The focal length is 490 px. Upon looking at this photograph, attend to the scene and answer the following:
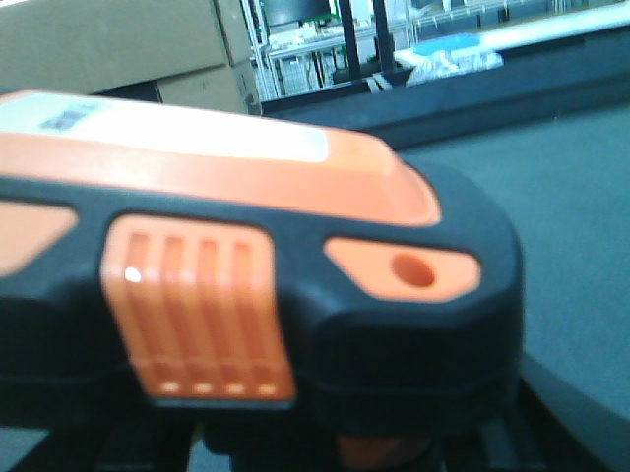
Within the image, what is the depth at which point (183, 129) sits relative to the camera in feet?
0.278

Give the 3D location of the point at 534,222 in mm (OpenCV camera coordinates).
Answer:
(194, 2, 430)

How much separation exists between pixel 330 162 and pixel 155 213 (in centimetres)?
2.9

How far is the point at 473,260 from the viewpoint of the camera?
0.210 feet

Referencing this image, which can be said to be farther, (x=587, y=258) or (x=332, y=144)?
(x=587, y=258)

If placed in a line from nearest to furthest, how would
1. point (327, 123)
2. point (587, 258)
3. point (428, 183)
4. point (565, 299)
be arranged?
1. point (428, 183)
2. point (565, 299)
3. point (587, 258)
4. point (327, 123)

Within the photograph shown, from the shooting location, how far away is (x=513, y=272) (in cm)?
6.2

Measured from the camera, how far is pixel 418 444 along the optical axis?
8.1 cm

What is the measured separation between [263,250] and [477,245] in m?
0.029

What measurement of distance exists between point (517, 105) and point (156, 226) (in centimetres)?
68.9

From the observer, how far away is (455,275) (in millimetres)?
62

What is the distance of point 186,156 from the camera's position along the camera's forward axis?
0.074m

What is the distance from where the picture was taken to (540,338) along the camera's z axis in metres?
0.296

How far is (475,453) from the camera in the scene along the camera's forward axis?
0.257 feet

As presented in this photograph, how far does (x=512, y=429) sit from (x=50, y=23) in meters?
0.758

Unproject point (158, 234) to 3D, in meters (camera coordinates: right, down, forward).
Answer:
(-0.019, 0.002, 0.062)

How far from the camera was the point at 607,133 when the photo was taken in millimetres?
601

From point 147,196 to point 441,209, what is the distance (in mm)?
42

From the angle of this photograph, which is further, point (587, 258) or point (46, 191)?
point (587, 258)

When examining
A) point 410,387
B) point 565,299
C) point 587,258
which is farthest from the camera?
point 587,258

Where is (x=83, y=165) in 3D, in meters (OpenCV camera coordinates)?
(-0.032, -0.008, 0.069)

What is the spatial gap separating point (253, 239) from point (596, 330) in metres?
0.296

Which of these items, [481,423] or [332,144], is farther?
[332,144]
